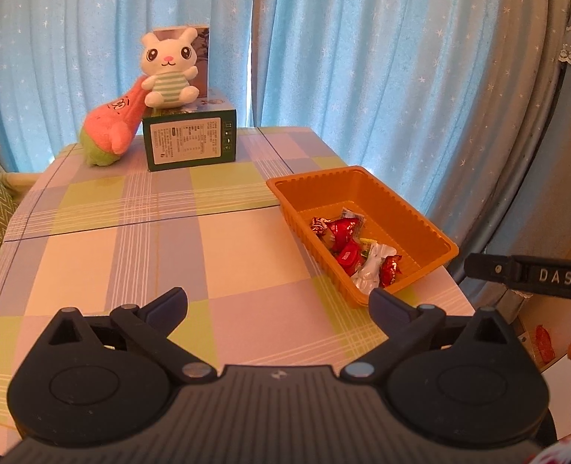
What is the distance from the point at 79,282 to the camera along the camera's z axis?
0.320 meters

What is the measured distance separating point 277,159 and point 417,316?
60.2cm

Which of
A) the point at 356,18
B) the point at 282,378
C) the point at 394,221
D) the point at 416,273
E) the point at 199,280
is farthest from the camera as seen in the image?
the point at 356,18

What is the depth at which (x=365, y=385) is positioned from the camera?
0.186 ft

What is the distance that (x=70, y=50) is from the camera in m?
0.577

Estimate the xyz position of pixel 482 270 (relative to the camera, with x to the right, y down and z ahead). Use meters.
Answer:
(0.143, 0.029, 0.164)

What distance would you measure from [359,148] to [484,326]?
960 mm

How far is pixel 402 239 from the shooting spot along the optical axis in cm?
45.5

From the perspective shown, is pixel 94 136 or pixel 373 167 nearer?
pixel 94 136

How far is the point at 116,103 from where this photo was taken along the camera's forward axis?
537 mm

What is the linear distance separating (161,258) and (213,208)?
0.142 meters

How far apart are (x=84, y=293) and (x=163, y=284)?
0.123m

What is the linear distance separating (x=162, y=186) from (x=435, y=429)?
56.5cm

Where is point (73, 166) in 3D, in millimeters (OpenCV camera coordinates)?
(-539, -162, 543)

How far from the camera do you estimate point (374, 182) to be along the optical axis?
0.503 meters

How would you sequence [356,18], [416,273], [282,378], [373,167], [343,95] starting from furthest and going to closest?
1. [373,167]
2. [343,95]
3. [356,18]
4. [416,273]
5. [282,378]

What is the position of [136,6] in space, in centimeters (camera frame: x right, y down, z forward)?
(-46.9, -71.1, 56.2)

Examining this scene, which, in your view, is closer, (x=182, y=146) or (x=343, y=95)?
(x=182, y=146)

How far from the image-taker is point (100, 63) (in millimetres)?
632

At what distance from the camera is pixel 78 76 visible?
2.119 feet

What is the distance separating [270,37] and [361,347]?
799 mm

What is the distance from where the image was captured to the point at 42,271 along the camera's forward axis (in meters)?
0.314

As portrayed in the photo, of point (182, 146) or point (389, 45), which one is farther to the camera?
point (389, 45)
